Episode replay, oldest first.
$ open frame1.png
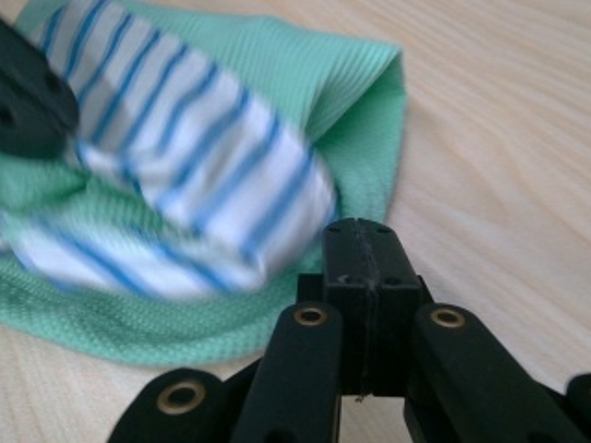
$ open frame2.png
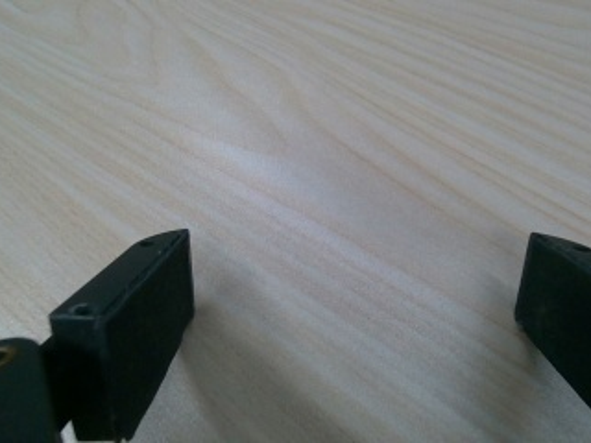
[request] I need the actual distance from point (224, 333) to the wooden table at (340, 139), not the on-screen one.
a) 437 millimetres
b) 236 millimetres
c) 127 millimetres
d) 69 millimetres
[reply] d)
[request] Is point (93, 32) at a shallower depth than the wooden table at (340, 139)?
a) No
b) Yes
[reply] a)
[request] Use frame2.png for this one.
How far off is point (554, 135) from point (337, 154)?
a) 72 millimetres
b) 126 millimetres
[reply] a)
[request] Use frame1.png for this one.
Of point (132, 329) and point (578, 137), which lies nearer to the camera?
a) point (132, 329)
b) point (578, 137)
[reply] a)
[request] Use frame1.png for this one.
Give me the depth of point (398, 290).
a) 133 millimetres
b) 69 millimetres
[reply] b)
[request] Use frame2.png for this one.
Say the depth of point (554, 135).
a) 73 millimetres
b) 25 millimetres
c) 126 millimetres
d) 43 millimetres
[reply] c)
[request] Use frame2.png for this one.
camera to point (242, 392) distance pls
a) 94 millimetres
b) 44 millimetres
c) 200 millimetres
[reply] a)
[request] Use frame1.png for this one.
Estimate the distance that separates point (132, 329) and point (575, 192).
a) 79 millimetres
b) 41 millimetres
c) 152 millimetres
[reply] c)
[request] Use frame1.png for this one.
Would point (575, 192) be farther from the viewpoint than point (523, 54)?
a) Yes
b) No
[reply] b)
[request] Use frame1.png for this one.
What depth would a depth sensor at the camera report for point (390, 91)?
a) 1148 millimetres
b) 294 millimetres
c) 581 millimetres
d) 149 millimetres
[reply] d)
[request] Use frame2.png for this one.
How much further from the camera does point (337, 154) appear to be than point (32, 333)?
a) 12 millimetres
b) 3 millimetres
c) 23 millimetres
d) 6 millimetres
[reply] c)
